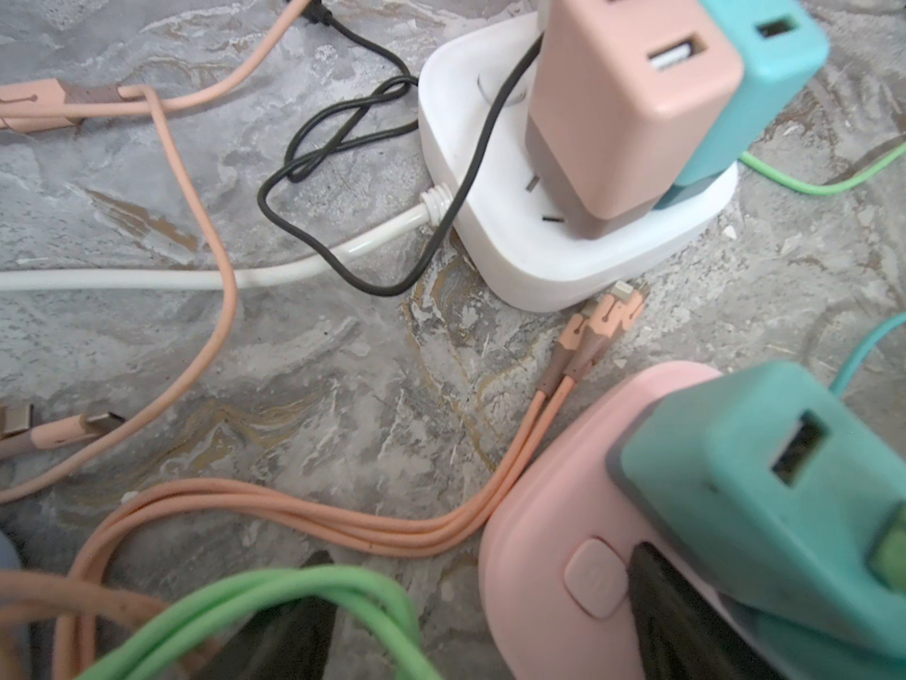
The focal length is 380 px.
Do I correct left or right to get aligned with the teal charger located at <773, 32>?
right
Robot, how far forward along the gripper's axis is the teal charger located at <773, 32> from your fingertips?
45 mm
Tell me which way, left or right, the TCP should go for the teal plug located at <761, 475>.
right
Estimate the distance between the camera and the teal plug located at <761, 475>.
59 mm
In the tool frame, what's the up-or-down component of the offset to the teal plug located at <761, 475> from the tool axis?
up by 45 mm
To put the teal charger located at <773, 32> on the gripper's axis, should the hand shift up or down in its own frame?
up
